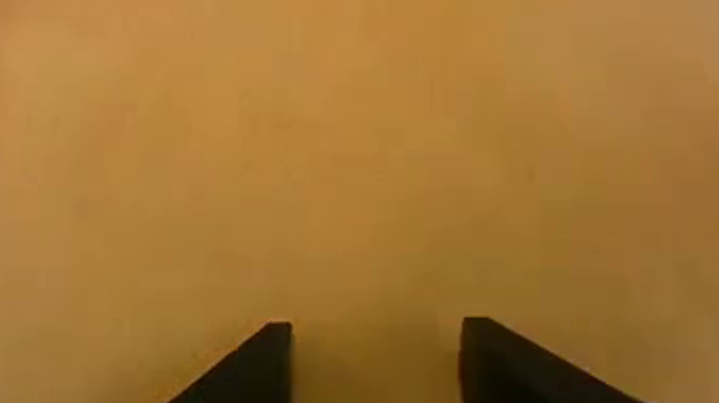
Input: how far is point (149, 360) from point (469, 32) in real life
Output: 0.08 m or so.
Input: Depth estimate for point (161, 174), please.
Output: The camera is 0.11 m from point (161, 174).
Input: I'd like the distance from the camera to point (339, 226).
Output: 0.12 m.
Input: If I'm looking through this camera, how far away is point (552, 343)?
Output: The depth is 0.12 m.
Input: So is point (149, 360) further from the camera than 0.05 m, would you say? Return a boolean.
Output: true
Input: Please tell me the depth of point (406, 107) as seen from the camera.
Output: It's 0.12 m away.
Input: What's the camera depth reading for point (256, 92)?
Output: The depth is 0.12 m.
